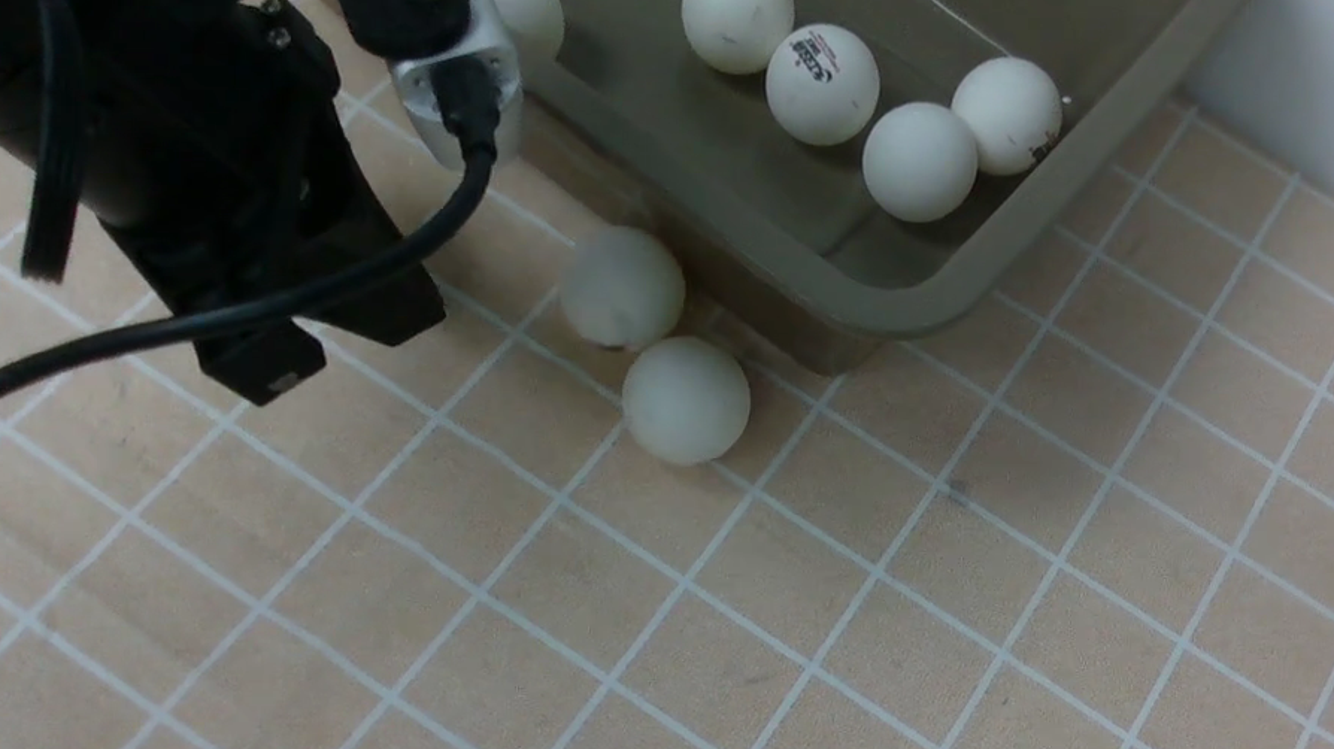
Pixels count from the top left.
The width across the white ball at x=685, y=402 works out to thirty-nine millimetres.
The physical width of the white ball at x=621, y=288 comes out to thirty-seven millimetres.
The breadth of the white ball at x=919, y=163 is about thirty-nine millimetres.
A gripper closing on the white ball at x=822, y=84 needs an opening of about thirty-nine millimetres.
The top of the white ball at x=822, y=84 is forty-one millimetres above the work surface.
